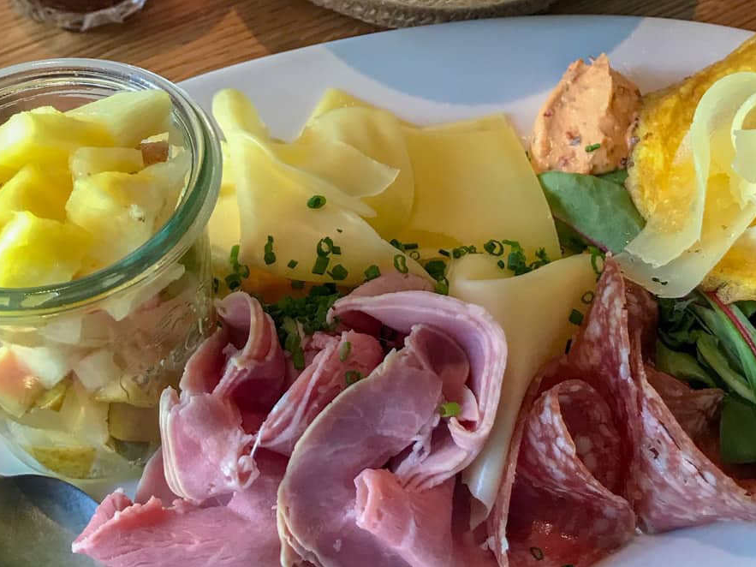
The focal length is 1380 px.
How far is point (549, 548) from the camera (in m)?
0.408
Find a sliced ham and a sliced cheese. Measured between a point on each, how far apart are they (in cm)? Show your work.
Sliced ham: pixel (394, 444), depth ≈ 40.7 cm
Sliced cheese: pixel (525, 335), depth ≈ 43.0 cm
Difference across the image ≈ 4.9 cm
Depth difference = 43.0 - 40.7 = 2.3 cm
Total distance = sqrt(difference across the image^2 + depth difference^2) = sqrt(4.9^2 + 2.3^2) = 5.4 cm
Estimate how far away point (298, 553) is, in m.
0.392
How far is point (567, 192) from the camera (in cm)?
47.7
